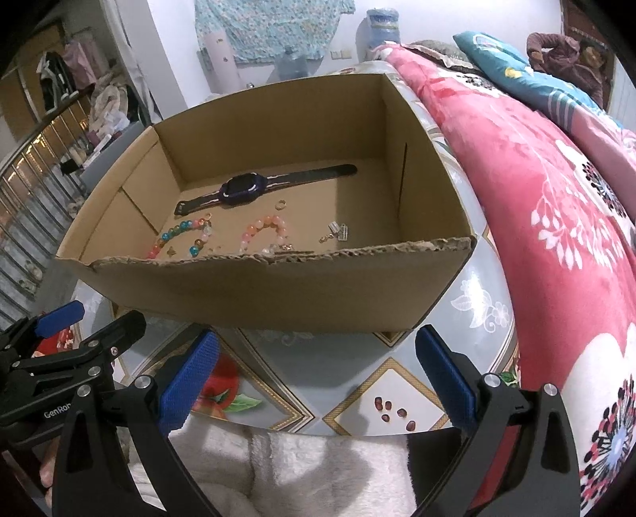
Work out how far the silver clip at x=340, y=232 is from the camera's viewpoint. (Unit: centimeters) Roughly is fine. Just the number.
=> 23
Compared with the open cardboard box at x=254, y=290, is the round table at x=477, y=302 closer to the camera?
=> No
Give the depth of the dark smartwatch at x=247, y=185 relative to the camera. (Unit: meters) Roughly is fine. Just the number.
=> 0.26
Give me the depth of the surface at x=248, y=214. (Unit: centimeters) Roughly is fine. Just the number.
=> 26
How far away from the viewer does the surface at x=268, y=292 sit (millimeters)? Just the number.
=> 118
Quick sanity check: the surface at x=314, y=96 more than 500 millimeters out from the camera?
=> No
